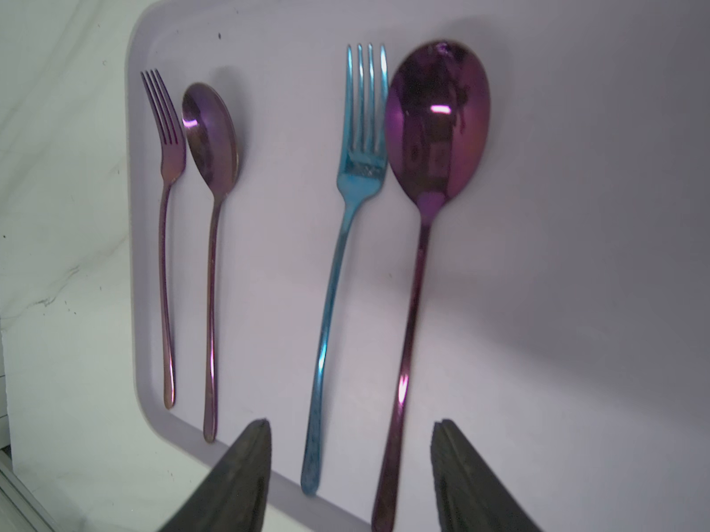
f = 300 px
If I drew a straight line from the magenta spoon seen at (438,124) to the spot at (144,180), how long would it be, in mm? 216 mm
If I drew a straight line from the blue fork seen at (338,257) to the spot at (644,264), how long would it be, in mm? 117 mm
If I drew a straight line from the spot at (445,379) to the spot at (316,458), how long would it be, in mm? 88 mm
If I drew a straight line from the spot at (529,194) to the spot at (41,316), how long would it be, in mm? 456 mm
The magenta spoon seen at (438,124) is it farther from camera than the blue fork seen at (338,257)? no
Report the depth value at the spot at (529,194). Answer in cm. 11.4 cm
